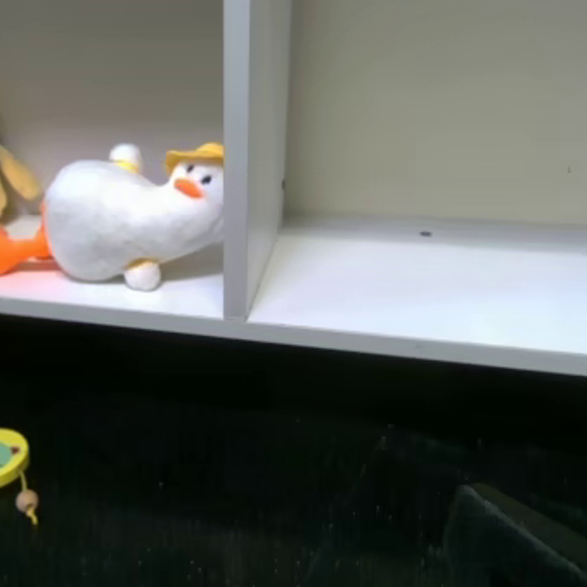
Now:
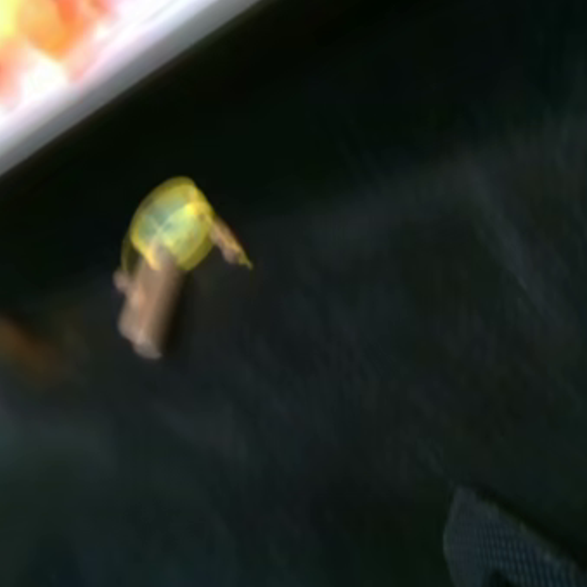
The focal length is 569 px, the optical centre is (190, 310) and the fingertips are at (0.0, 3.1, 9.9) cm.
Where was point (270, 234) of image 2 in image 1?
[66, 509]
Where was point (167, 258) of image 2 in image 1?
out of view
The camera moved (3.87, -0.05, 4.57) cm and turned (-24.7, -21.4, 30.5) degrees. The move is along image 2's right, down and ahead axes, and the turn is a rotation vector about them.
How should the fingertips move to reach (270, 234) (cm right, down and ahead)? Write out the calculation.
Same point in image 1: (66, 509)
Lens distortion: small
With the camera's turn undone = (66, 509) rotated by (24.7, 21.4, -30.5) degrees = (325, 243)
Parallax in x = 325 - 270 = 55 px
Pixels from centre = 325 - 190 = 135 px
Depth = (focal length × move right - pixels from centre × move ahead) / parallax = (569 × 3.87 - 135 × 4.57) / 55 = (2202.03 - 616.95) / 55 = 1585.08 / 55 = 28.8 cm
Right of the camera = (x - centre x) × depth / focal length = (270 - 190) × 28.8 / 569 = 4.0 cm
Down from the camera = (y - centre y) × depth / focal length = (234 - 310) × 28.8 / 569 = -3.8 cm
Offset = (right, down, depth) - fingertips = (4.0, -3.8, 28.8) - (0.0, 3.1, 9.9) = (4.0, -6.9, 18.9) cm
Between the fingers? no
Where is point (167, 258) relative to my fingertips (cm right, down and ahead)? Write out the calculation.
Same point in image 1: out of view, so can't triangulate
Depth by eye ≈ 31.7 cm
Right of the camera = (x - centre x) × depth / focal length = (167 - 190) × 31.7 / 569 = -1.3 cm
Down from the camera = (y - centre y) × depth / focal length = (258 - 310) × 31.7 / 569 = -2.9 cm
Offset = (right, down, depth) - fingertips = (-1.3, -2.9, 31.7) - (0.0, 3.1, 9.9) = (-1.3, -6.0, 21.8) cm
Between the fingers? no
